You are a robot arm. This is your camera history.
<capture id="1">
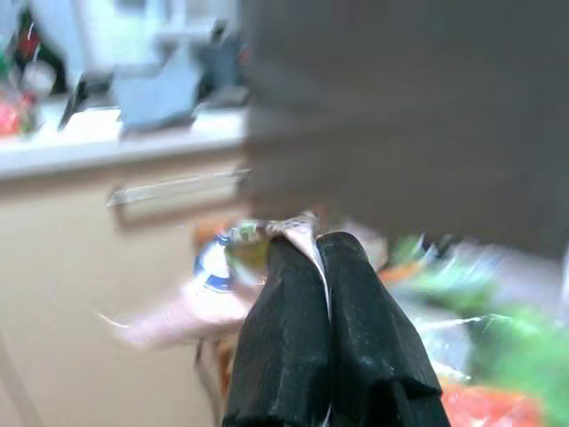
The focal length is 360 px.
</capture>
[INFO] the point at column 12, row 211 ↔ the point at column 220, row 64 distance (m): 0.528
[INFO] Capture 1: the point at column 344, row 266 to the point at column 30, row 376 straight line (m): 0.652
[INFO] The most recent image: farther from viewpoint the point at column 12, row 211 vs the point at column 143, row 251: point at column 143, row 251
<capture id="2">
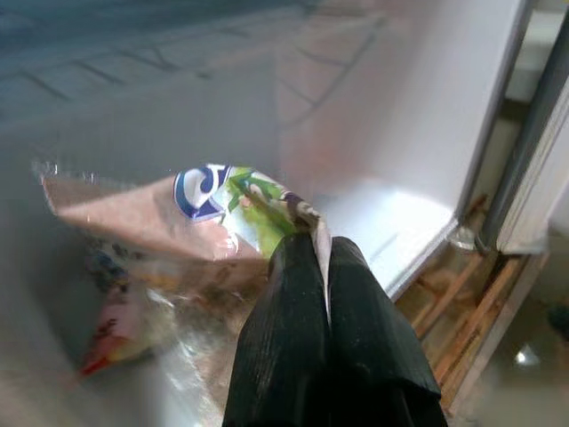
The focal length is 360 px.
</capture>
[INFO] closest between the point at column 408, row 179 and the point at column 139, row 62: point at column 139, row 62
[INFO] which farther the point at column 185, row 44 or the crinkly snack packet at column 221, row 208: point at column 185, row 44
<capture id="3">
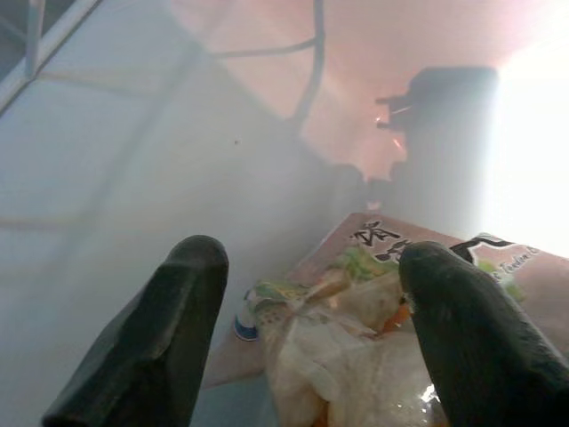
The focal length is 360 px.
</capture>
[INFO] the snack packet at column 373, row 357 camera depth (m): 0.094
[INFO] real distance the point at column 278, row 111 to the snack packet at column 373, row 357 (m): 0.150
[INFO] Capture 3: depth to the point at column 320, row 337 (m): 0.101
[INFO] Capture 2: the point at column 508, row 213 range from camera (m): 0.337
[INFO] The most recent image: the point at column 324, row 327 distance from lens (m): 0.105
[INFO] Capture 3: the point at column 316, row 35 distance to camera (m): 0.203
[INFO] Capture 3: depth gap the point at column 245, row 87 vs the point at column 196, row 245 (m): 0.106
